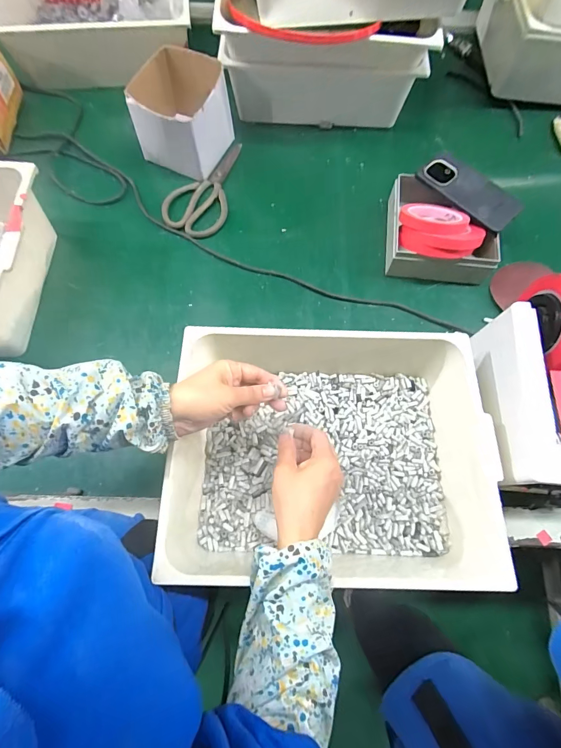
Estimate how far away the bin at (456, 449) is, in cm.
44.7
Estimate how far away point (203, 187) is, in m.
0.66
